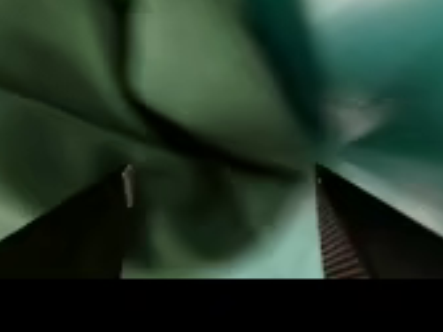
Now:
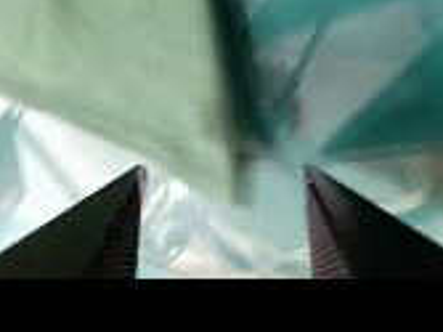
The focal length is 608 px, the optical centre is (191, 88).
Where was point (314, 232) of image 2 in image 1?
on the gripper
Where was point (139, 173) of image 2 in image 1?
on the gripper
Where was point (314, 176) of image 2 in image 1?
on the gripper
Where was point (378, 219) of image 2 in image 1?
on the gripper
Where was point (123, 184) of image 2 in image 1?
on the gripper
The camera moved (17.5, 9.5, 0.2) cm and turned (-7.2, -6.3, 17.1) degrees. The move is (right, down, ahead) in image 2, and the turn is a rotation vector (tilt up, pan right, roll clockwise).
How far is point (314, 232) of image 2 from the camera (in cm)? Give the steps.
Match in image 1: it moves with the camera, so can't triangulate
Depth: about 15.3 cm
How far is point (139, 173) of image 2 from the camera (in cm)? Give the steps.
Match in image 1: it moves with the camera, so can't triangulate
Depth: about 16.1 cm
